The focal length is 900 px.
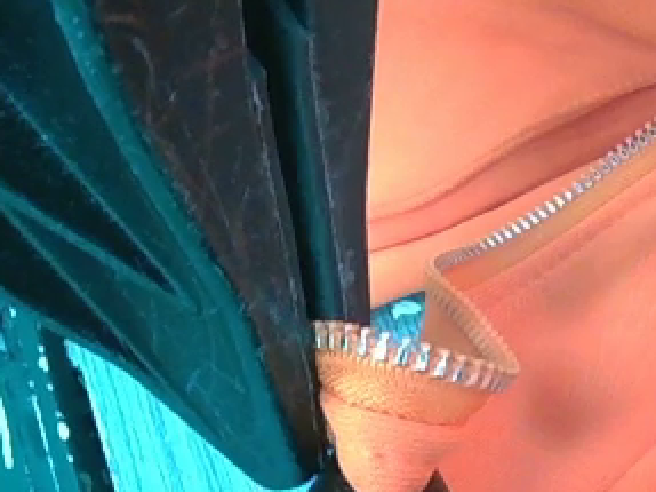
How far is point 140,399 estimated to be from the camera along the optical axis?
302mm

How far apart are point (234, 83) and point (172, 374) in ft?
0.17

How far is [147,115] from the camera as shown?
0.261 ft

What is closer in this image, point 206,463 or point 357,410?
point 357,410

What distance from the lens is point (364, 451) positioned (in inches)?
4.34

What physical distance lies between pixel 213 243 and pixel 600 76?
0.17 metres

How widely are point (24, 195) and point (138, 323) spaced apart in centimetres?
2.7

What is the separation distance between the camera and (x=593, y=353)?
177 mm

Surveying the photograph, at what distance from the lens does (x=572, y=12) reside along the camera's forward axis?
223mm

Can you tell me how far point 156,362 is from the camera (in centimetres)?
12.5

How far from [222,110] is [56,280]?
47mm

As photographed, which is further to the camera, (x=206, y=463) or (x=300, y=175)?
(x=206, y=463)

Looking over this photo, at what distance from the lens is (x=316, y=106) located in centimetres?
9.9

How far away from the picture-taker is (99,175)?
10.3cm

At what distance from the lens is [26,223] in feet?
0.39

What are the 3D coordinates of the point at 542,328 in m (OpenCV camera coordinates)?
(0.044, 0.017, 0.183)

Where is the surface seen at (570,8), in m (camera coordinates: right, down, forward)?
(0.059, -0.057, 0.223)

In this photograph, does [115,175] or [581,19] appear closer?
[115,175]

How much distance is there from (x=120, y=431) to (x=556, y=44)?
184 mm

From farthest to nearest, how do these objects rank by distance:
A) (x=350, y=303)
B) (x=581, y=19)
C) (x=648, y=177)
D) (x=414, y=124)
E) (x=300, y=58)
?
(x=414, y=124), (x=581, y=19), (x=648, y=177), (x=350, y=303), (x=300, y=58)

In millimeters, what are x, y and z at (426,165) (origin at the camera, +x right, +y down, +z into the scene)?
(28, -22, 255)

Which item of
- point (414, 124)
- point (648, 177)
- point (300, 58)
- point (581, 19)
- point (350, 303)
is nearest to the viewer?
point (300, 58)

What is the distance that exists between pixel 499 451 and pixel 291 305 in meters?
0.08
